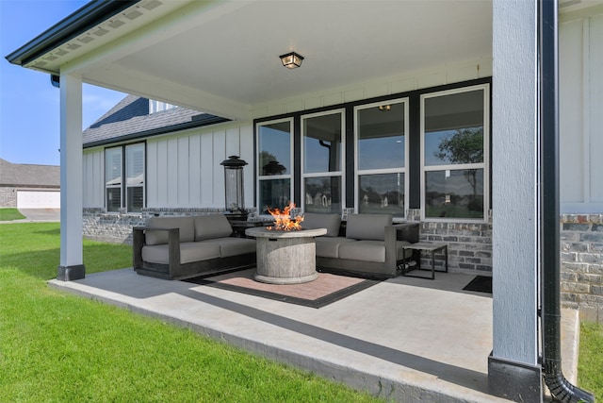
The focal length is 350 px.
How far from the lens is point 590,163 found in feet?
11.8

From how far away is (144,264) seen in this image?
17.5ft

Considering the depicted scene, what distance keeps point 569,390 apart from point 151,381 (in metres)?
2.40

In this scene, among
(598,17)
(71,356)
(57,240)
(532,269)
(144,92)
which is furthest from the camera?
(57,240)

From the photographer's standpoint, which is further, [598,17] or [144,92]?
[144,92]

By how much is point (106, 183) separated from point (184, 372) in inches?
412

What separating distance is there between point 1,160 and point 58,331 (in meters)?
46.9

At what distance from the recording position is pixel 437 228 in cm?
550

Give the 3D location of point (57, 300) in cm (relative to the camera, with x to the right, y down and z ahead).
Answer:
(-286, 116, 413)

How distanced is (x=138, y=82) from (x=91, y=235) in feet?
24.7

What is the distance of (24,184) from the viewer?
32.1 m

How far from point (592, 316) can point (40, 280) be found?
270 inches

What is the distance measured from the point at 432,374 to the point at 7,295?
4.93 meters

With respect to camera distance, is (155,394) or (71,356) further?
(71,356)

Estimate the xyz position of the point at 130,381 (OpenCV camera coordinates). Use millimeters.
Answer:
(-1109, 1167, 2287)

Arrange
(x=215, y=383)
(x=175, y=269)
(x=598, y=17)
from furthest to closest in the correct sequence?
(x=175, y=269)
(x=598, y=17)
(x=215, y=383)

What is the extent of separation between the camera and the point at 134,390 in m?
2.19

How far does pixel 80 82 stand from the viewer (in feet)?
16.7

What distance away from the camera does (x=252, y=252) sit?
233 inches

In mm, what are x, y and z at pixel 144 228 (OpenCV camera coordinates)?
(-2345, 408, 5273)

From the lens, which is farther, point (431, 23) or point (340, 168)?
point (340, 168)

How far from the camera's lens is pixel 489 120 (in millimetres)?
5090

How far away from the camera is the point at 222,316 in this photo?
128 inches
